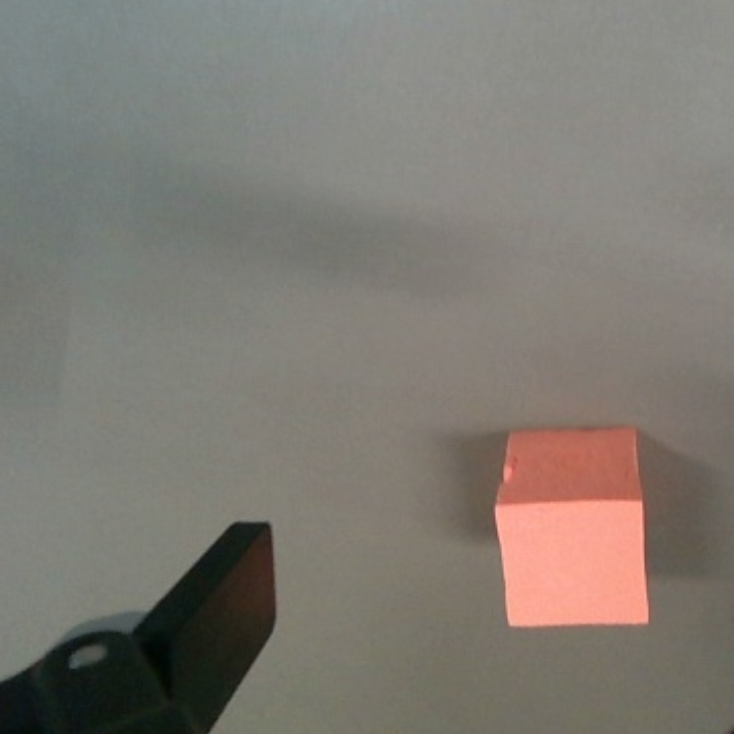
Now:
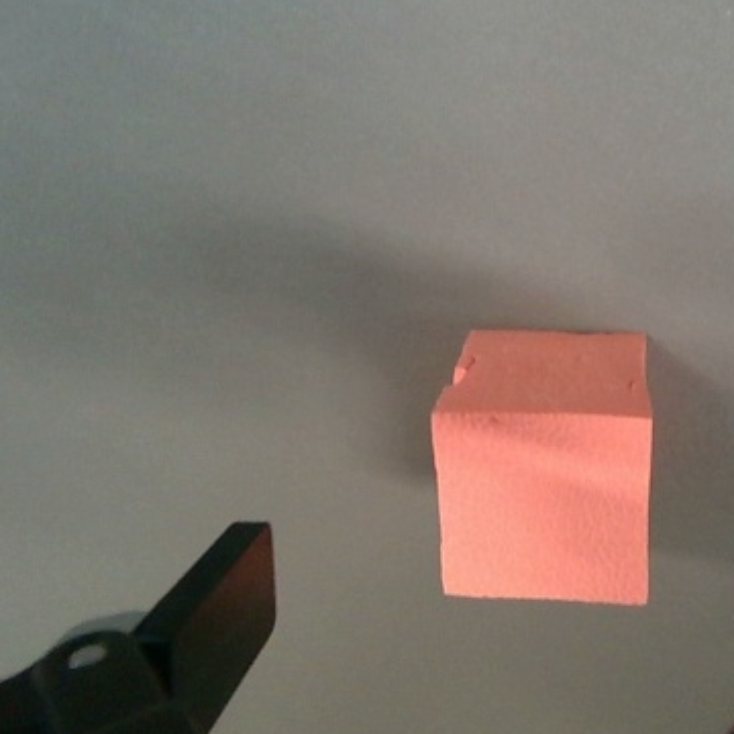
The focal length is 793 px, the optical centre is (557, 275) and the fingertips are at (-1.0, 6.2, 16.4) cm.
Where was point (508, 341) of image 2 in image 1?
[538, 441]
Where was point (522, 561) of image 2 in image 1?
[562, 601]
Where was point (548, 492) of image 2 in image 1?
[576, 553]
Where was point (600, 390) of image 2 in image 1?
[606, 479]
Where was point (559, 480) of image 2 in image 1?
[583, 545]
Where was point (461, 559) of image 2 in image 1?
[520, 602]
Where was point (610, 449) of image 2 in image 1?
[616, 522]
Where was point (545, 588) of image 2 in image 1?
[578, 617]
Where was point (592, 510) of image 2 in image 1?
[606, 563]
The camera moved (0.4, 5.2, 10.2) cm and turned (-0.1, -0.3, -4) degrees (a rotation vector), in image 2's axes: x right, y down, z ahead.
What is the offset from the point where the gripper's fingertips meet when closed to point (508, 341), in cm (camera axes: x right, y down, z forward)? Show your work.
Same point in image 1: (538, 441)
Lens distortion: small
With the camera's turn undone = (538, 441) rotated by (0.1, 0.3, 4) degrees = (531, 438)
Shift in y = 438 - 341 = 97 px
Pixels from centre = 438 - 275 = 163 px
Depth = (focal length · move down - pixels from centre · move ahead) / shift = (793 · 5.2 - 163 · 10.2) / 97 = (4123.6 - 1662.6) / 97 = 2461 / 97 = 25.4 cm
Right of the camera = (x - centre x) · depth / focal length = (508 - 557) · 25.4 / 793 = -1.6 cm
Down from the camera = (y - centre y) · depth / focal length = (341 - 275) · 25.4 / 793 = 2.1 cm
Offset = (right, down, depth) - fingertips = (-1.6, 2.1, 25.4) - (-1.0, 6.2, 16.4) = (-0.6, -4.1, 9.0) cm
Between the fingers? no
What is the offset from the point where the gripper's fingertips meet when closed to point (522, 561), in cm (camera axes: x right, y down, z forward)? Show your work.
Same point in image 1: (562, 601)
Lens distortion: small
With the camera's turn undone = (562, 601) rotated by (0.1, 0.3, 4) degrees = (543, 599)
Shift in y = 599 - 561 = 38 px
Pixels from centre = 599 - 275 = 324 px
Depth = (focal length · move down - pixels from centre · move ahead) / shift = (793 · 5.2 - 324 · 10.2) / 38 = (4123.6 - 3304.8) / 38 = 818.8 / 38 = 21.5 cm
Right of the camera = (x - centre x) · depth / focal length = (522 - 557) · 21.5 / 793 = -0.9 cm
Down from the camera = (y - centre y) · depth / focal length = (561 - 275) · 21.5 / 793 = 7.8 cm
Offset = (right, down, depth) - fingertips = (-0.9, 7.8, 21.5) - (-1.0, 6.2, 16.4) = (0.1, 1.6, 5.1) cm
Between the fingers? no
